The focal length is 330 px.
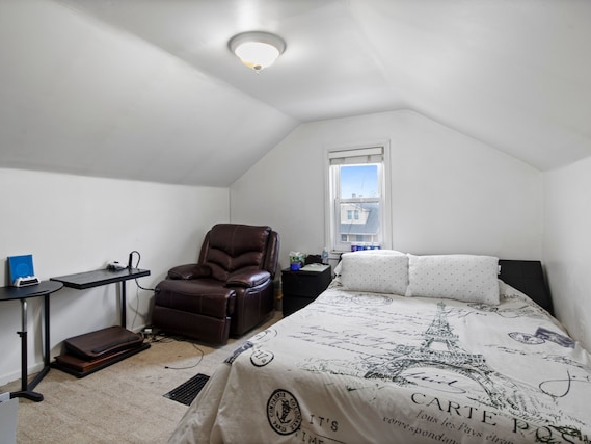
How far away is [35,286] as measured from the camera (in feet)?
7.94

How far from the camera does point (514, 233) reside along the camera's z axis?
327 centimetres

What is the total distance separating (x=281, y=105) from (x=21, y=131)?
7.36ft

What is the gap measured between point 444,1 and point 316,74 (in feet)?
5.04

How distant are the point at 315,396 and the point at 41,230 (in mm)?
2557

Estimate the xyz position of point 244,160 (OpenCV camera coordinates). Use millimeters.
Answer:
(-665, -796, 4316)

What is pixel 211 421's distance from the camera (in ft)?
5.37

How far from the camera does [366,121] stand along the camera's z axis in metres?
3.89

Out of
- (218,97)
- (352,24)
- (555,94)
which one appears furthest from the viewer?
(218,97)

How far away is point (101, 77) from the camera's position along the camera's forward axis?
2.20m

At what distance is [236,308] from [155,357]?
2.66 feet

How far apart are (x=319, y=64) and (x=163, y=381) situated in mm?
2679

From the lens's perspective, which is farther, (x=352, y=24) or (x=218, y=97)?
(x=218, y=97)

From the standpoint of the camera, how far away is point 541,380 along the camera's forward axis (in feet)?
5.02

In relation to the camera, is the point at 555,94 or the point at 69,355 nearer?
the point at 555,94

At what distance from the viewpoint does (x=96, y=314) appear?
311 cm

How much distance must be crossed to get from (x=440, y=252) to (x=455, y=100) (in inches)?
66.3

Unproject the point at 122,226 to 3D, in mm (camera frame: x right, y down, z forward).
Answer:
(-1755, 42, 3314)

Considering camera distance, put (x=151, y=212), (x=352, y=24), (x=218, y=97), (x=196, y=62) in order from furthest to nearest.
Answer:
1. (x=151, y=212)
2. (x=218, y=97)
3. (x=196, y=62)
4. (x=352, y=24)

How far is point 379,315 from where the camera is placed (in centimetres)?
241

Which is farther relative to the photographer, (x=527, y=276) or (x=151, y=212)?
(x=151, y=212)

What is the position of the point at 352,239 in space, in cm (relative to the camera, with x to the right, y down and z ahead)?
(69, 21, 408)

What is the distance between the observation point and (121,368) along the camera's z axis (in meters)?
2.66
